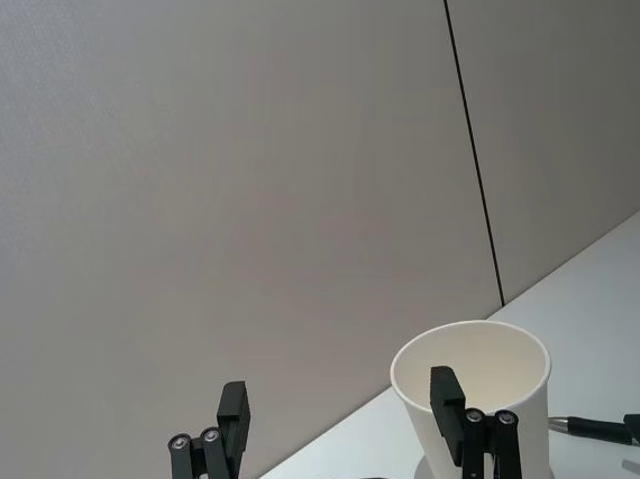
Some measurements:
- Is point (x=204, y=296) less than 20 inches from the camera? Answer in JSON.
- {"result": true}
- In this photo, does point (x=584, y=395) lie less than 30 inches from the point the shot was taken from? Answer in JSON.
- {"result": true}
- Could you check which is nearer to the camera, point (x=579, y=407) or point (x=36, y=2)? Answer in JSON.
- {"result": "point (x=36, y=2)"}
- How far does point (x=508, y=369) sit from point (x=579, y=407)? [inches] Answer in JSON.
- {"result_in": 5.0}
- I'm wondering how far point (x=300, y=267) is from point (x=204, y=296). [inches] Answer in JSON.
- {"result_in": 3.3}
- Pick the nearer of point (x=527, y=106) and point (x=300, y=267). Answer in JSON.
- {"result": "point (x=300, y=267)"}
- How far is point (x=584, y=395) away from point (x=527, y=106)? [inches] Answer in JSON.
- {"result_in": 12.2}
